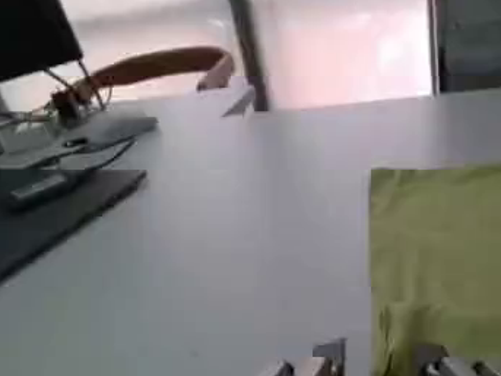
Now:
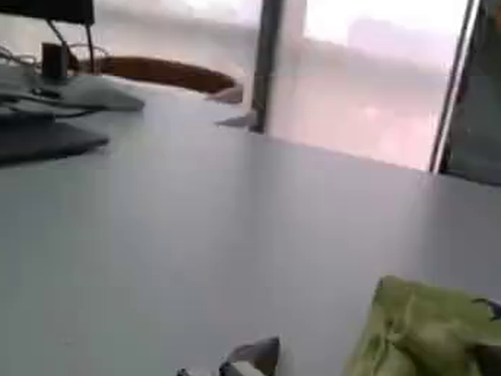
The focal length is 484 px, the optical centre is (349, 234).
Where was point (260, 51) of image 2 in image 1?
[234, 10]
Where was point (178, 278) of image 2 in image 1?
[249, 279]
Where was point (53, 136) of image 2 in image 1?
[104, 185]
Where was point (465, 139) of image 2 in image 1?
[457, 33]
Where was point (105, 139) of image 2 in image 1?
[143, 171]
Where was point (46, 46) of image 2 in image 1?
[54, 97]
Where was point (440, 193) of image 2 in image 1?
[445, 114]
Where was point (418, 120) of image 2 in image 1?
[407, 27]
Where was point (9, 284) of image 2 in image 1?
[138, 323]
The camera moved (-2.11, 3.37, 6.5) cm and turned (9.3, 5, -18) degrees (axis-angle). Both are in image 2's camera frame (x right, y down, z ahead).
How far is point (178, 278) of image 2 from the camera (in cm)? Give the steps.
Same point in image 1: (249, 279)
Lens distortion: small
Corrected for the turn = (249, 279) rotated by (-9.3, -5, 18) degrees = (180, 319)
Parallax in y = 319 − 278 = 41 px
Pixels from centre = 319 − 234 = 85 px
Depth = (focal length × move down − pixels from centre × move ahead) / parallax = (484 × 3.37 − 85 × 6.5) / 41 = (1631.08 − 552.5) / 41 = 1078.58 / 41 = 26.3 cm
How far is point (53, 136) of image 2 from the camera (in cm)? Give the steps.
Same point in image 1: (104, 185)
Lens distortion: small
Corrected for the turn = (104, 185) rotated by (-9.3, -5, 18) degrees = (70, 180)
Parallax in y = 180 − 136 = 44 px
Pixels from centre = 180 − 234 = -54 px
Depth = (focal length × move down − pixels from centre × move ahead) / parallax = (484 × 3.37 − (-54) × 6.5) / 44 = (1631.08 − (-351)) / 44 = 1982.08 / 44 = 45.0 cm
